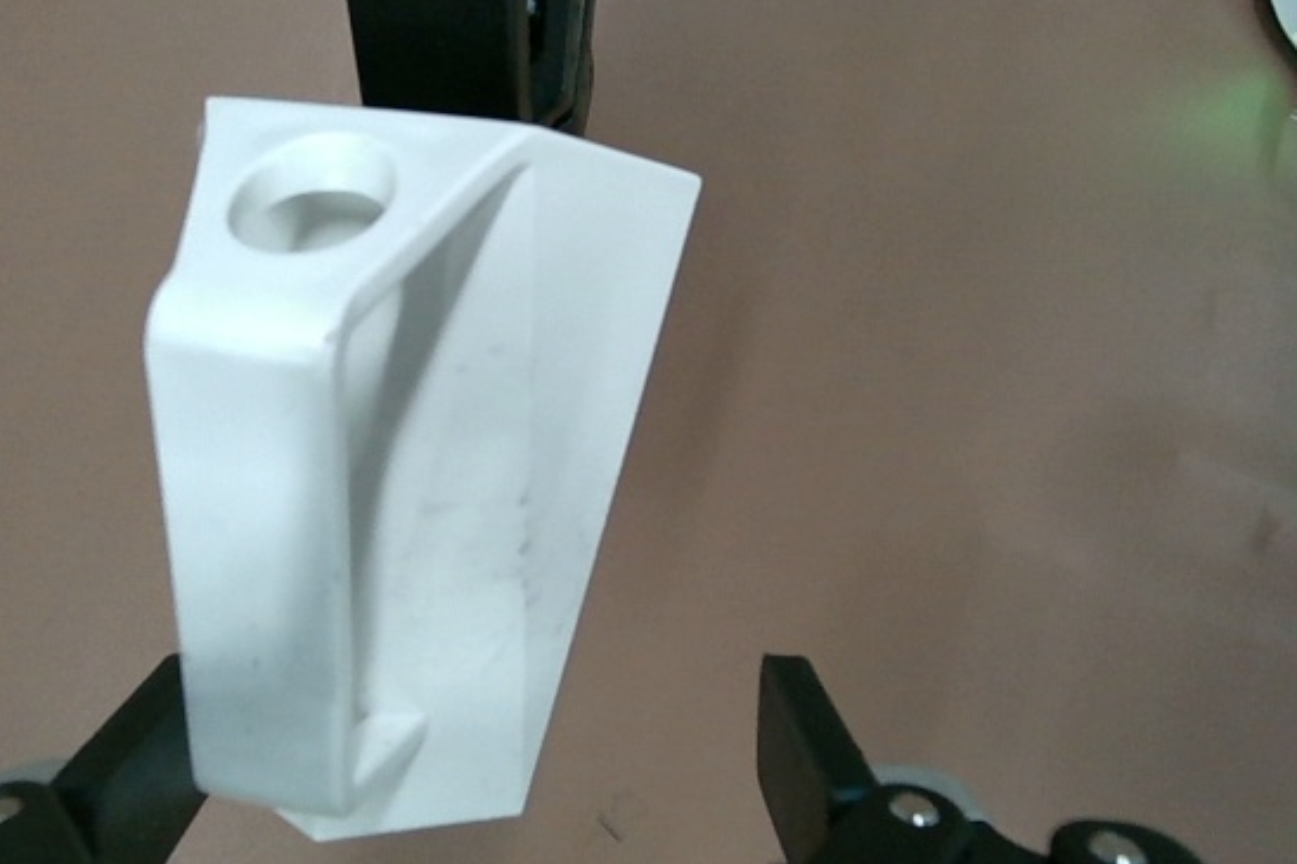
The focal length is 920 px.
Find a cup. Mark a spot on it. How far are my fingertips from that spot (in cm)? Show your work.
Where the fingertips would meet: at (489, 709), depth ~ 16.4 cm
Cup: at (410, 495), depth ~ 13.9 cm
Ahead = object depth - fingertip depth = 13.9 - 16.4 = -2.5 cm
Right of the fingertips ~ -1.0 cm
Down from the fingertips ~ -4.2 cm
Total distance = sqrt(ahead**2 + right**2 + down**2) = sqrt((-2.5)**2 + (-1.0)**2 + (-4.2)**2) = 5.0 cm
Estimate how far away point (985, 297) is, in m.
0.566
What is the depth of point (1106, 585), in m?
0.563
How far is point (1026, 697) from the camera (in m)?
0.551
